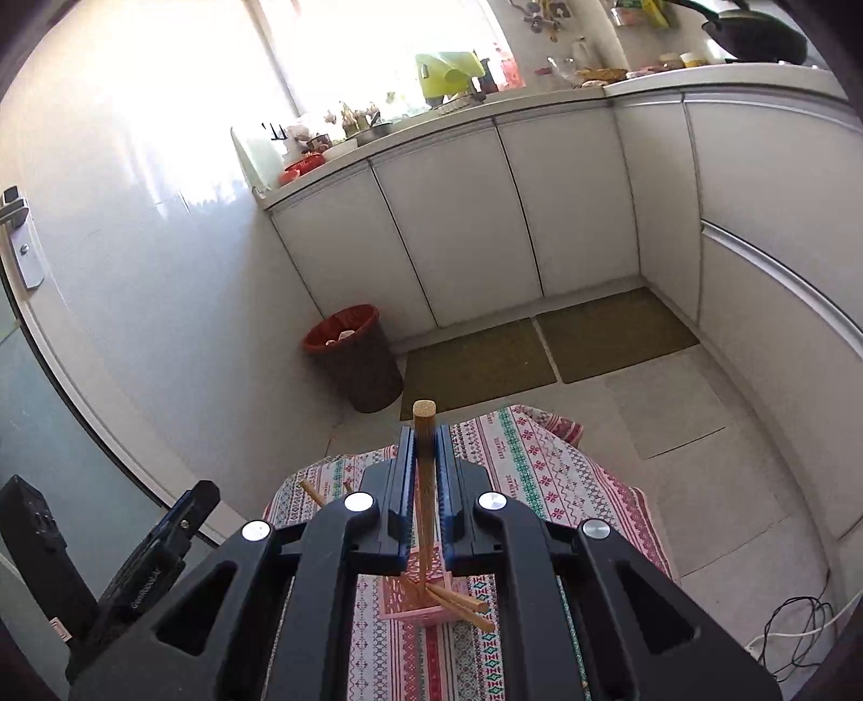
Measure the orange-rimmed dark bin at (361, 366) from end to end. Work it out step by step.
Actual size ≈ 37.0 cm
Endpoints: (330, 316), (397, 397)
Apparent size = √((397 - 330)² + (397 - 316)²) = 105 px
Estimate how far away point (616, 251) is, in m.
0.994
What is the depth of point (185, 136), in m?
0.597
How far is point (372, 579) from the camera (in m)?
0.379
